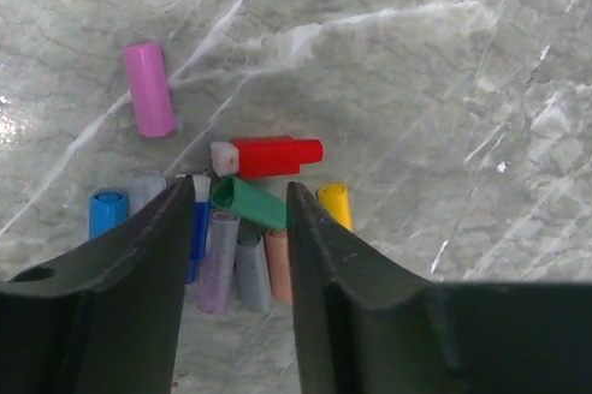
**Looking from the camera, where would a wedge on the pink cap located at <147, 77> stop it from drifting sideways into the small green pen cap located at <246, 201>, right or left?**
Right.

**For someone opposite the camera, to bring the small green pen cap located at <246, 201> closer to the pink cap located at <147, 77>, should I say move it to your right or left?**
Right.

